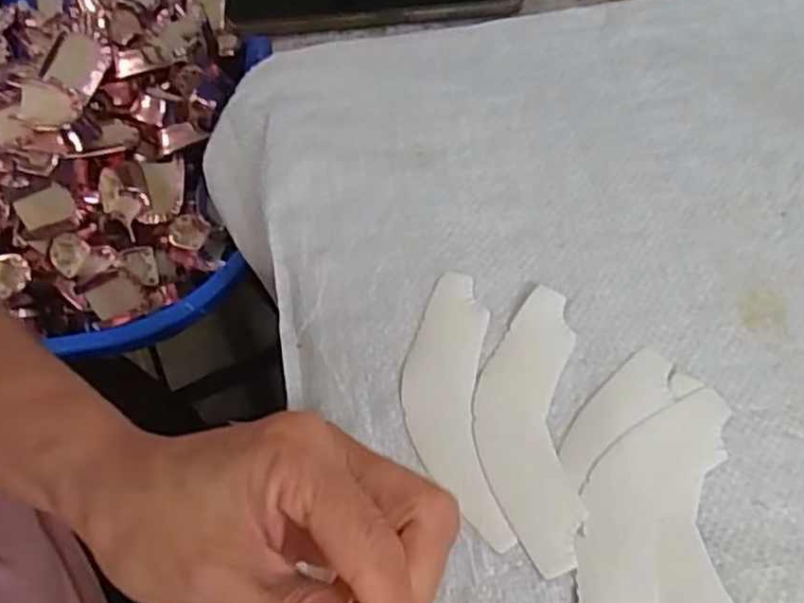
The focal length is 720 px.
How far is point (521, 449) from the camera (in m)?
0.296
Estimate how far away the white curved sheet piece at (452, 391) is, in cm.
30.3
